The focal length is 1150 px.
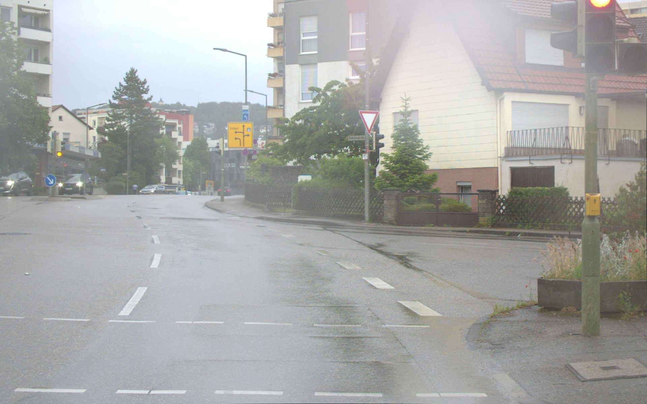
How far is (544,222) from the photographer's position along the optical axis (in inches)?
1294

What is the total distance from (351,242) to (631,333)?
1490 cm

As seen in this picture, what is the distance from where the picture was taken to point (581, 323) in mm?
11264

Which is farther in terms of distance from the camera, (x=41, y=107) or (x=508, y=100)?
(x=41, y=107)

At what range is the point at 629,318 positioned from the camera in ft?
37.2

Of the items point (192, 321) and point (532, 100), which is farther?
point (532, 100)

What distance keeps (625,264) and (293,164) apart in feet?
151

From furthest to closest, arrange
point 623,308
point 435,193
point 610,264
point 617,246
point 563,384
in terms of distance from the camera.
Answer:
1. point 435,193
2. point 617,246
3. point 623,308
4. point 610,264
5. point 563,384

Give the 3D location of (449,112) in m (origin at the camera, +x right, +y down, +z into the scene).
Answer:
(4.47, -2.96, 40.32)

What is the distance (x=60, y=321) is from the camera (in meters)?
12.1

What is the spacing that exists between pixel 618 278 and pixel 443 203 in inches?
959

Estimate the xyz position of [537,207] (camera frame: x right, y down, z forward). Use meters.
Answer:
(6.18, 0.27, 33.03)

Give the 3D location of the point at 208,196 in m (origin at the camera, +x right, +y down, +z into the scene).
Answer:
(-6.55, -0.06, 67.06)

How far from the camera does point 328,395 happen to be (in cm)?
818

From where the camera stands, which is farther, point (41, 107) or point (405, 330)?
point (41, 107)

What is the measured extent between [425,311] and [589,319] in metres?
2.25

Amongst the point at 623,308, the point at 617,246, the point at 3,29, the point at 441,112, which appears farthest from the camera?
the point at 3,29

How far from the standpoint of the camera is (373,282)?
655 inches

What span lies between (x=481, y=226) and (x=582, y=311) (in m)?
22.0

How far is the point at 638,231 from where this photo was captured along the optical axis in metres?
13.0

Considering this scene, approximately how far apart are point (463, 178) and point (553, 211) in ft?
20.1

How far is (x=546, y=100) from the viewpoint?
38.0m

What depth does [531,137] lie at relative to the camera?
3759cm
